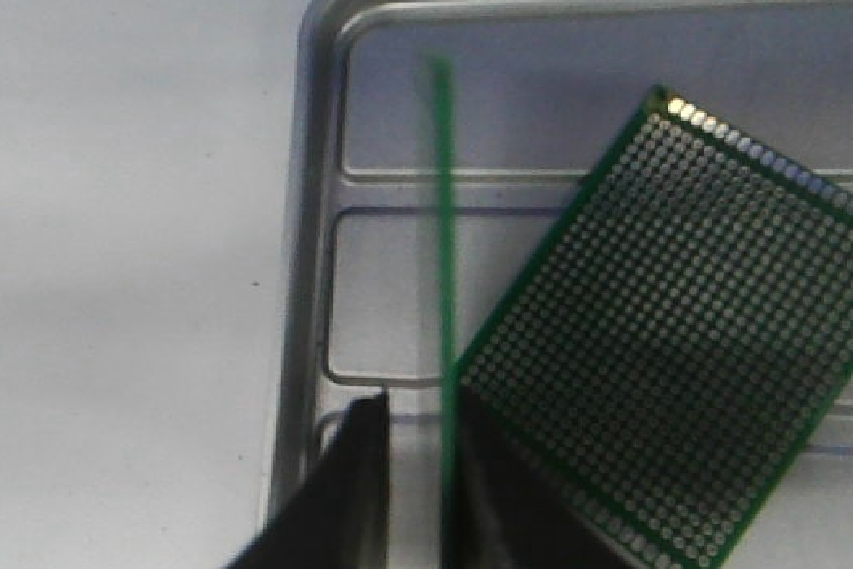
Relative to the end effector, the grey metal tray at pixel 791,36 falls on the right.
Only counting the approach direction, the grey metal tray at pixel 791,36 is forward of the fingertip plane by 71 mm.
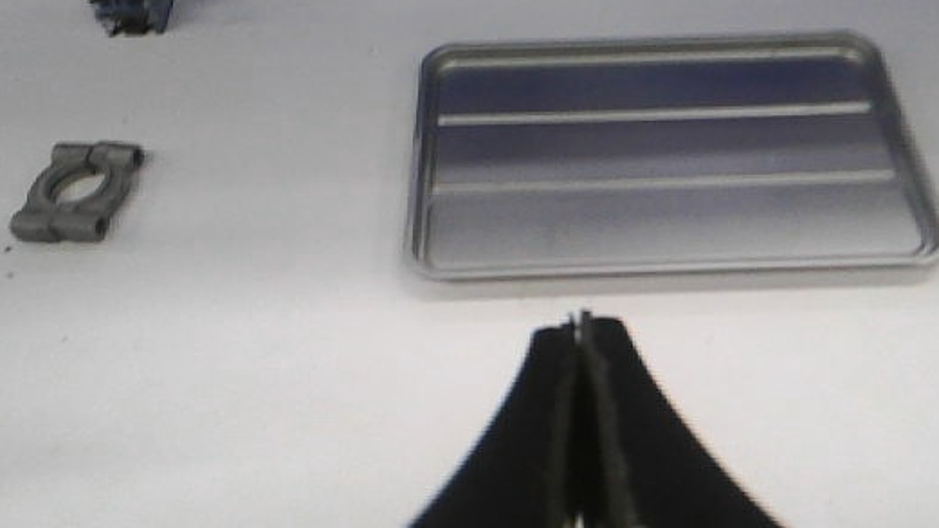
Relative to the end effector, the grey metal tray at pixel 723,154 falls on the right.
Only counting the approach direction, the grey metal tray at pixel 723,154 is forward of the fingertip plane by 299 mm.
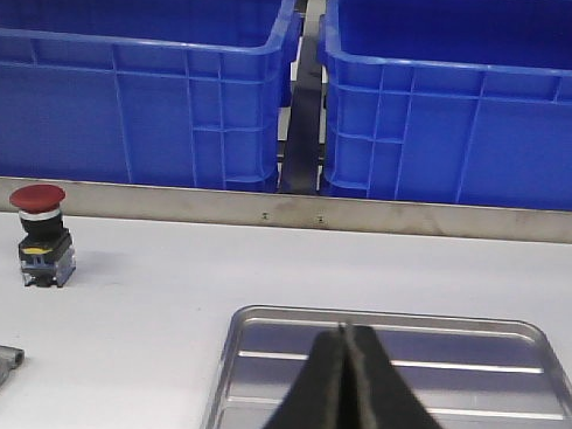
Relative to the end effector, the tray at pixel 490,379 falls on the right.
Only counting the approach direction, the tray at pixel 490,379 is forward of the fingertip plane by 237 mm.
